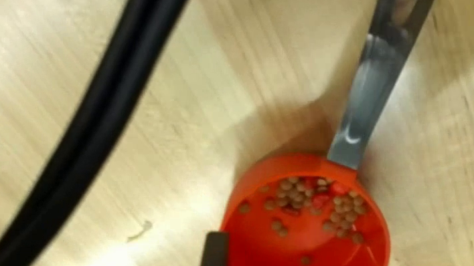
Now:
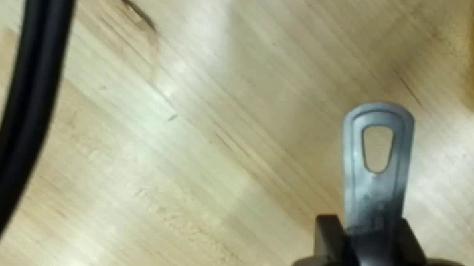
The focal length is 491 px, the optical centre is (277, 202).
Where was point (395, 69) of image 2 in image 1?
out of view
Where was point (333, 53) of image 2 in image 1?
out of view
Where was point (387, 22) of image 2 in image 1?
out of view
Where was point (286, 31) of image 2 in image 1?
out of view
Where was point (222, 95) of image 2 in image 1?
out of view
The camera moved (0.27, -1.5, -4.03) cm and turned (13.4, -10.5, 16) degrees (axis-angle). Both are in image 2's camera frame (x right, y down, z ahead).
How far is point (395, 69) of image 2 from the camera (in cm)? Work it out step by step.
In image 1: out of view, so can't triangulate
Depth ≈ 21.9 cm
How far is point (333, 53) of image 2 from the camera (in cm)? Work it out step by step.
In image 1: out of view, so can't triangulate
Depth ≈ 21.9 cm
